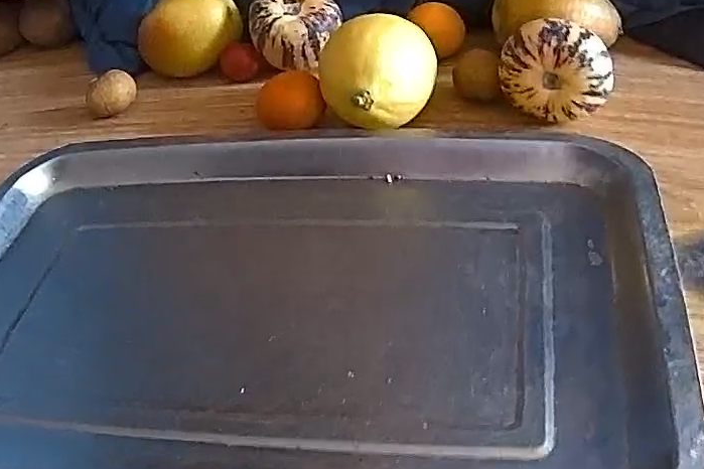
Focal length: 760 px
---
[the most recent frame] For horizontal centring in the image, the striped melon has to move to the left.
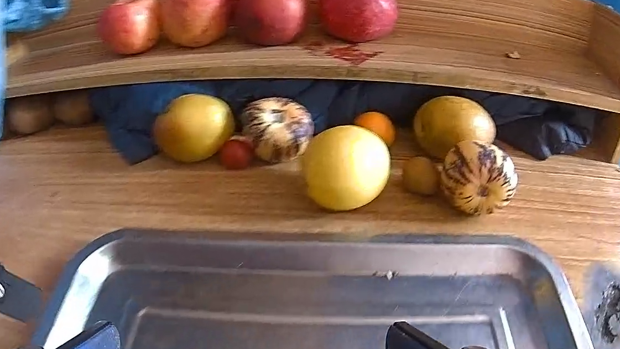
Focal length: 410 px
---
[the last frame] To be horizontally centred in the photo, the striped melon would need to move left.
